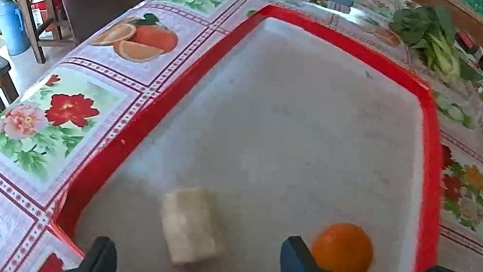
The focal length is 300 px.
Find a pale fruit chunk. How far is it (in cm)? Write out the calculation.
Position in the image: (189, 219)
Edge pixels: (183, 189), (198, 260)
Size in the image = √((198 − 183)² + (260 − 189)²) = 73 px
Physical size ≈ 3.6 cm
Depth = focal length × physical size / size in the image = 300 × 3.6 / 73 = 14.8 cm
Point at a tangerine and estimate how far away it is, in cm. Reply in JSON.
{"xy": [341, 250], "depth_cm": 13.5}
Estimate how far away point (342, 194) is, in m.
0.19
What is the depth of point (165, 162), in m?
0.19
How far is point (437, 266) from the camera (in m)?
0.12
